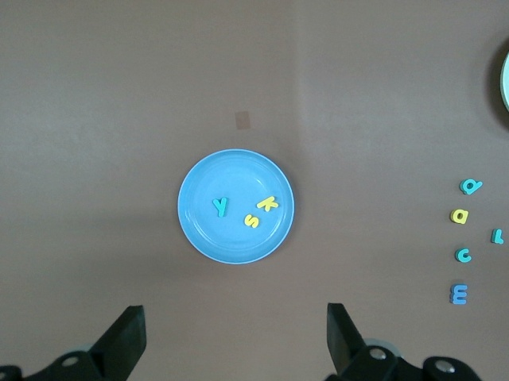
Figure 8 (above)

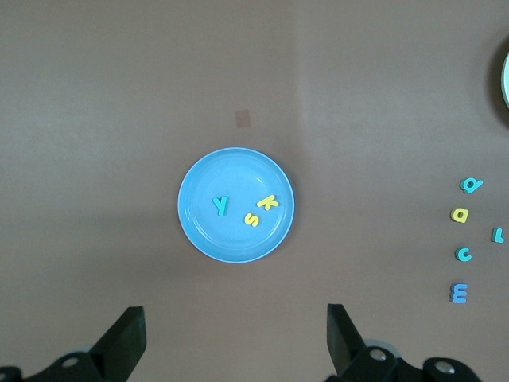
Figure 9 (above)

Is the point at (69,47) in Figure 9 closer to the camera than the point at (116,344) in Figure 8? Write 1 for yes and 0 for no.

0

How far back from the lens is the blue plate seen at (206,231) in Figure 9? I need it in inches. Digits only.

21.3

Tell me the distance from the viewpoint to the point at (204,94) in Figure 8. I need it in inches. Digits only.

20.7

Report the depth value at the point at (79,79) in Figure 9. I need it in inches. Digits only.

20.5

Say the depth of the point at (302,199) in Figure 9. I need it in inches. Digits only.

21.4

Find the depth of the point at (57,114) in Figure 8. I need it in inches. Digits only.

20.8

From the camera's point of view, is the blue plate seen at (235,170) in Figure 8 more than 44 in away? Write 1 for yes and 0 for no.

0

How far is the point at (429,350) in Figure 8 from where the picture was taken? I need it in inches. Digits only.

22.5

